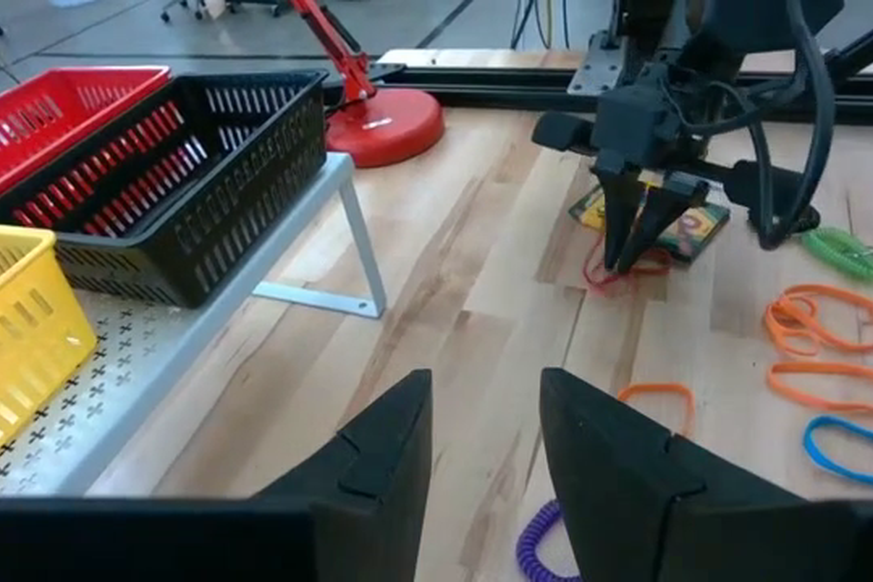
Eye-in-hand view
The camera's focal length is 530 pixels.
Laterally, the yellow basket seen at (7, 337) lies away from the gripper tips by 172 mm left.
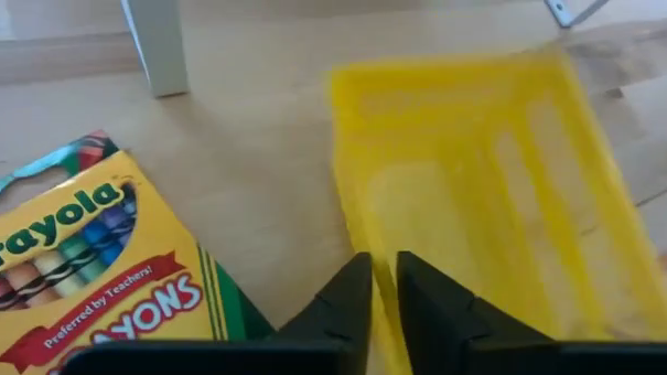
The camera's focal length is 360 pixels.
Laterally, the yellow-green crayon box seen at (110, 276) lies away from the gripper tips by 95 mm left.
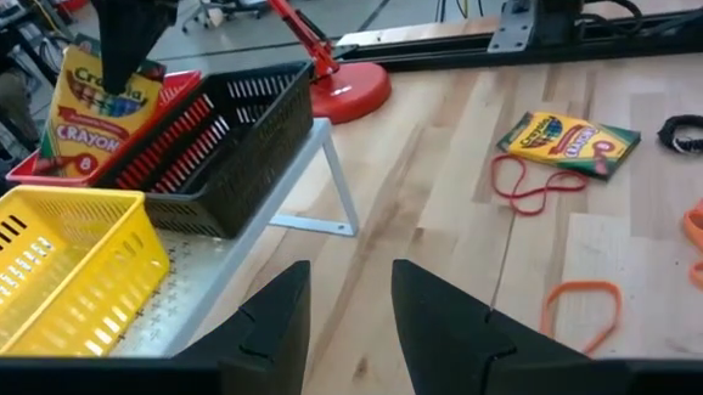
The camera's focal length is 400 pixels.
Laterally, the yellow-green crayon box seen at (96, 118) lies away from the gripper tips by 186 mm left.
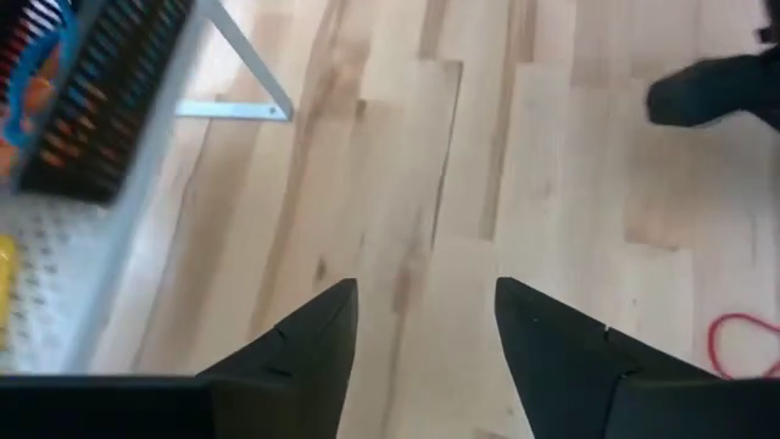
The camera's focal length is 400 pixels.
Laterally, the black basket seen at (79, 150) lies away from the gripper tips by 143 mm left.
